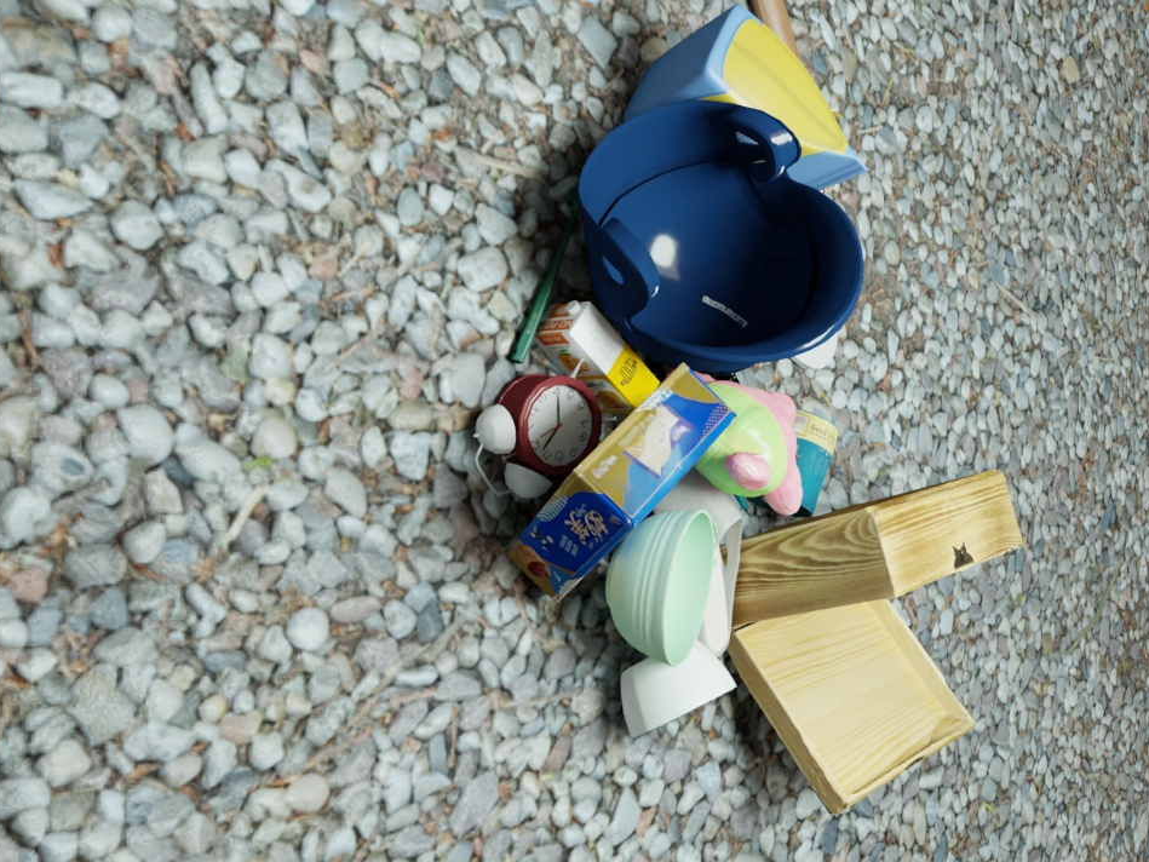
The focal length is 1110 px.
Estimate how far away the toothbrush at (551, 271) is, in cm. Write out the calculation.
Opposite edges: (577, 196), (514, 364)
Real span across the view ≈ 16.9 cm
Apparent span = sqrt((577 - 514)^2 + (364 - 196)^2) = 179 px
Distance = focal length * real span / apparent span = 1110 * 16.9 / 179 = 104.8 cm
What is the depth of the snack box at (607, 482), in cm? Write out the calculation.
Opposite edges: (527, 575), (711, 391)
Real span across the view ≈ 23.0 cm
Apparent span = sqrt((711 - 527)^2 + (575 - 391)^2) = 260 px
Distance = focal length * real span / apparent span = 1110 * 23.0 / 260 = 98.2 cm
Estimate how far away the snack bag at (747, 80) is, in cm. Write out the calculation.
Opposite edges: (635, 88), (866, 169)
Real span across the view ≈ 24.8 cm
Apparent span = sqrt((866 - 635)^2 + (169 - 88)^2) = 245 px
Distance = focal length * real span / apparent span = 1110 * 24.8 / 245 = 112.4 cm
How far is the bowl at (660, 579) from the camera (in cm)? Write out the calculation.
Opposite edges: (692, 510), (664, 663)
Real span across the view ≈ 14.8 cm
Apparent span = sqrt((692 - 664)^2 + (663 - 510)^2) = 156 px
Distance = focal length * real span / apparent span = 1110 * 14.8 / 156 = 105.3 cm
